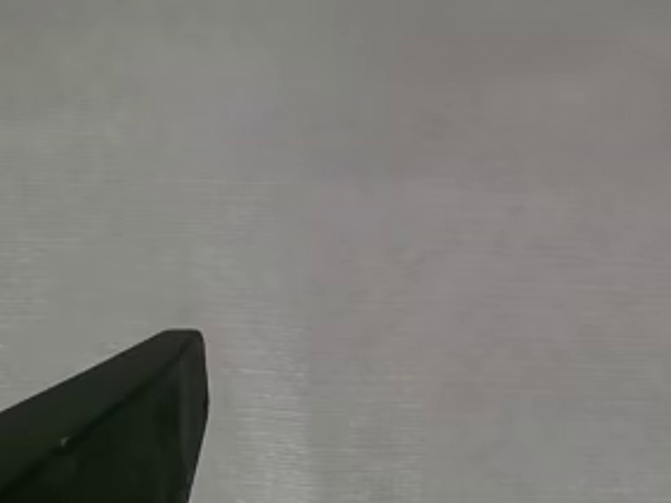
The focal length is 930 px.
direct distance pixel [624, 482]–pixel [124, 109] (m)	0.139
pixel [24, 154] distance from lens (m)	0.208
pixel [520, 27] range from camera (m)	0.211
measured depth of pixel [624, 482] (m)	0.206
